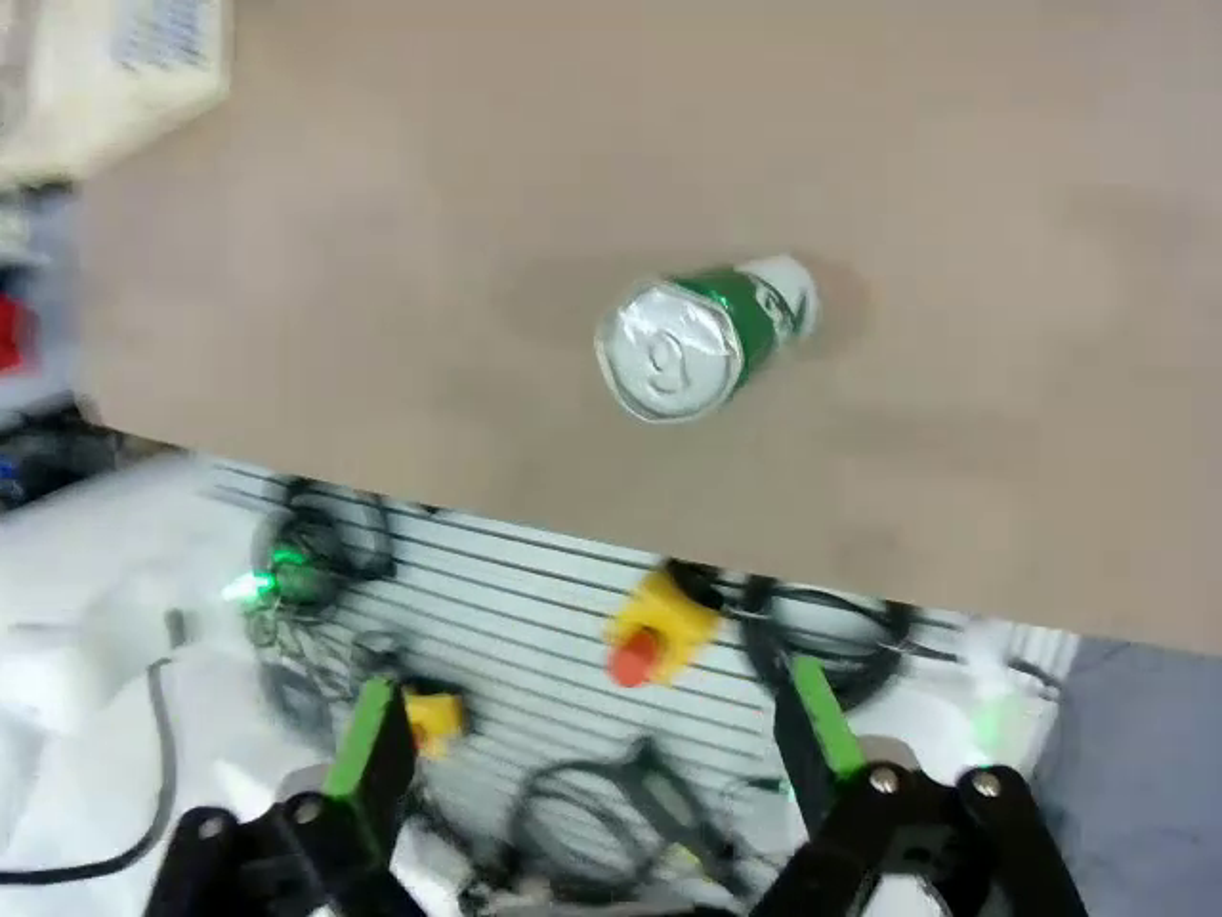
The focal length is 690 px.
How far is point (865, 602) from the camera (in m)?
0.494
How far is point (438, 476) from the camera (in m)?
0.478
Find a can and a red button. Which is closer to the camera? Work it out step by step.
Can: at (690, 335), depth ≈ 22.2 cm
Red button: at (634, 660), depth ≈ 51.0 cm
Compare the depths: 22.2 < 51.0
Closer to the camera: can
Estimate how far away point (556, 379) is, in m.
0.410
